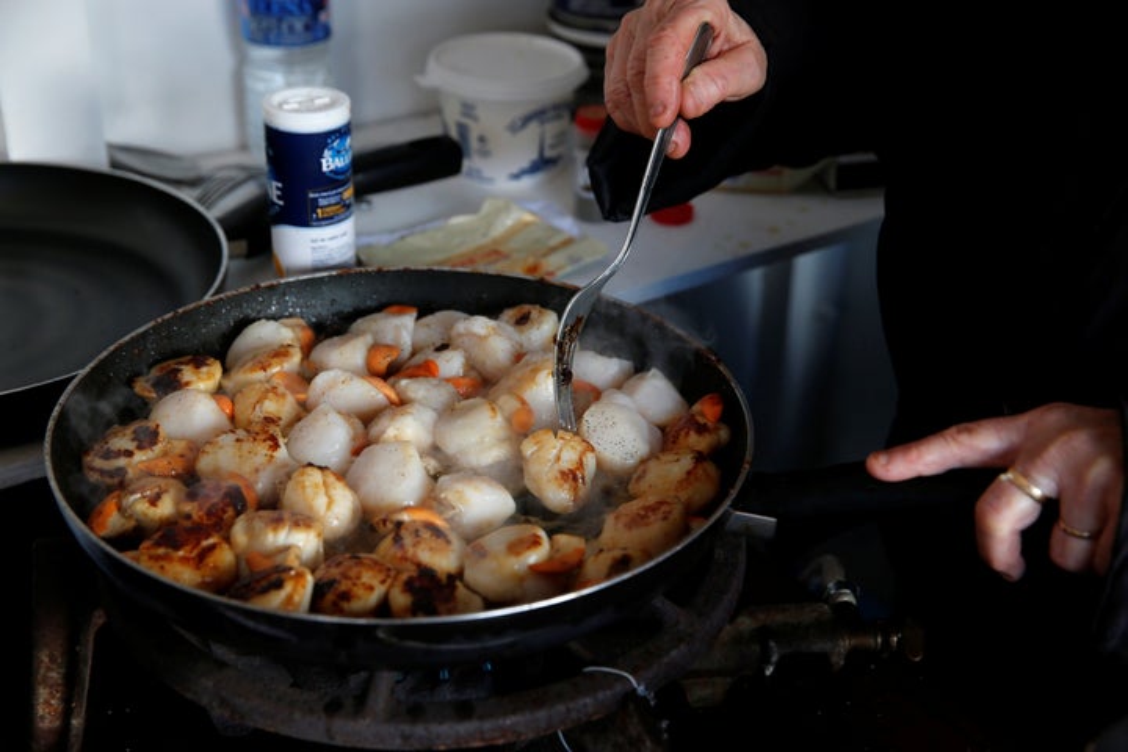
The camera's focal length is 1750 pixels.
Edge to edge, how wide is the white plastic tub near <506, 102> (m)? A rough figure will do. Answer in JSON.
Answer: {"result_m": 0.1}
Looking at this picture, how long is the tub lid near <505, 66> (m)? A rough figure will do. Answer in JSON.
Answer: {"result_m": 0.1}
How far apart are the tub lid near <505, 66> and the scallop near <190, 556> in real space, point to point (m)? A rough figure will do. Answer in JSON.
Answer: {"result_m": 0.6}
